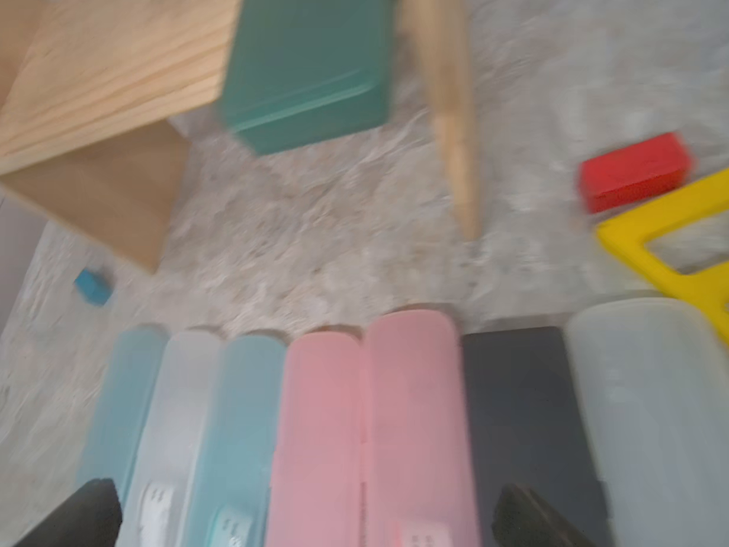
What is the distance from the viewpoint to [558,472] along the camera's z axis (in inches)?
10.50

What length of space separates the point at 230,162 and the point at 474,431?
1.361 ft

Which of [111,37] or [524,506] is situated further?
[111,37]

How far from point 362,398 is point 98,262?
0.456 m

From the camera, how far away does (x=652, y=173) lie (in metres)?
0.311

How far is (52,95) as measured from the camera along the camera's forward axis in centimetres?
29.0

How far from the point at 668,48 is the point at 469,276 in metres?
0.236

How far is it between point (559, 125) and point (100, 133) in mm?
371

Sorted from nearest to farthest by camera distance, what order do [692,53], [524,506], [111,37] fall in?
[524,506] < [111,37] < [692,53]

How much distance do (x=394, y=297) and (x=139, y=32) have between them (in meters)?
0.281

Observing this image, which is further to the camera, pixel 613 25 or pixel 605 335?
pixel 613 25

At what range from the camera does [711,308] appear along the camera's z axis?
0.284m

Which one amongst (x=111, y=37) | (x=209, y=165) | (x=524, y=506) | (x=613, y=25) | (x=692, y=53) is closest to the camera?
(x=524, y=506)

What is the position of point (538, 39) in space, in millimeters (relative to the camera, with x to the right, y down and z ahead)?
(162, -210, 415)

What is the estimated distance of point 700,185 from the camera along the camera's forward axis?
0.310 metres

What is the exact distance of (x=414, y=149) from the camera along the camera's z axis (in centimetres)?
41.7

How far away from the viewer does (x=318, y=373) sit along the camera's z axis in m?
0.349

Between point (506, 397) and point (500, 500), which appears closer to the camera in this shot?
point (500, 500)

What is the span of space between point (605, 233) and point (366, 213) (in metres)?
0.197

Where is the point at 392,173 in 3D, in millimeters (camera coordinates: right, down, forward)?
(25, -95, 416)

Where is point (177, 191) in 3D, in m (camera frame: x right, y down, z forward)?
(-0.265, -0.107, 0.525)

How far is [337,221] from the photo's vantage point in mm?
418

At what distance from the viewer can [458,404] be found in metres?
0.302
